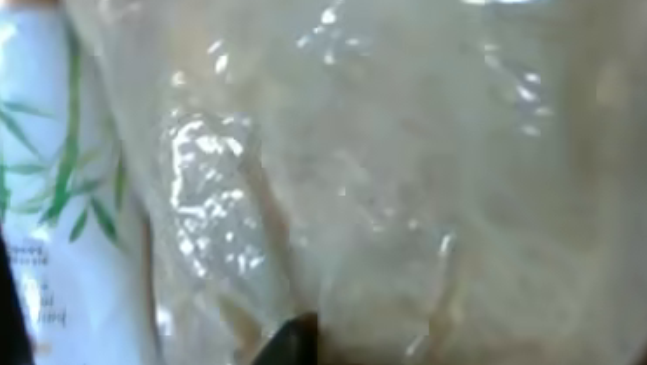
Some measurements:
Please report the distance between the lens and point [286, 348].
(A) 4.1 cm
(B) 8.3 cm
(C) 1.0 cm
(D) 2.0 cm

(B) 8.3 cm

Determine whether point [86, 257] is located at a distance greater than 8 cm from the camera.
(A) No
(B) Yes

(B) Yes

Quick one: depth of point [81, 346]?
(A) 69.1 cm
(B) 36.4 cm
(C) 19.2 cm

(C) 19.2 cm

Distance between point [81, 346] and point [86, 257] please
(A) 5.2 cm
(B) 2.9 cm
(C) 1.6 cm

(B) 2.9 cm

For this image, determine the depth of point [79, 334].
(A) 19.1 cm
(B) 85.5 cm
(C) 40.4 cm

(A) 19.1 cm

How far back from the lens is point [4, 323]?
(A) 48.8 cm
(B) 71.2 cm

(A) 48.8 cm

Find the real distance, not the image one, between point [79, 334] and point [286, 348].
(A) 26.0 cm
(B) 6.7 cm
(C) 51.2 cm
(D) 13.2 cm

(D) 13.2 cm

